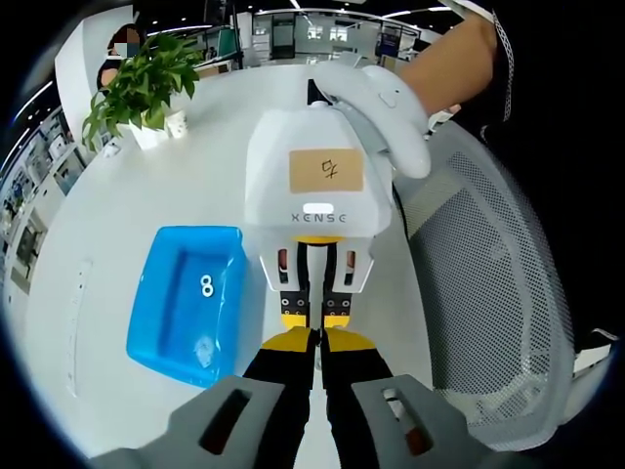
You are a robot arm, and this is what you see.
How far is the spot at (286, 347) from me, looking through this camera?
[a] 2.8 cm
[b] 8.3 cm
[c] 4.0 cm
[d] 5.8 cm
[b]

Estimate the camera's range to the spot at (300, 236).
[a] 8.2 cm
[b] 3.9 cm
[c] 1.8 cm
[a]

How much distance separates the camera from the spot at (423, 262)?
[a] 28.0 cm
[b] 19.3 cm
[a]

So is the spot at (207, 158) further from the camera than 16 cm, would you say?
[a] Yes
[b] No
[a]

